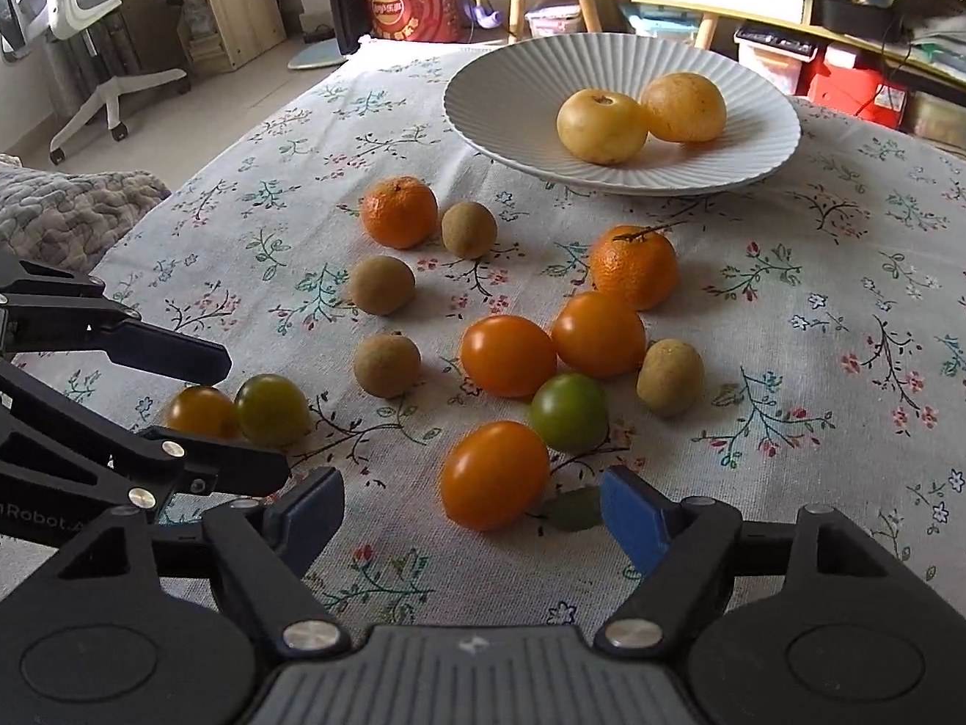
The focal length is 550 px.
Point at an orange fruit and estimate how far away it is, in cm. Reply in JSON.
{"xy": [637, 269], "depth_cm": 20.8}
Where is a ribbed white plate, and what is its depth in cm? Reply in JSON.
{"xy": [506, 97], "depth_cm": 31.5}
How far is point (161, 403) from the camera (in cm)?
21.7
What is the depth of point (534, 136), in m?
0.298
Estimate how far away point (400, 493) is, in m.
0.180
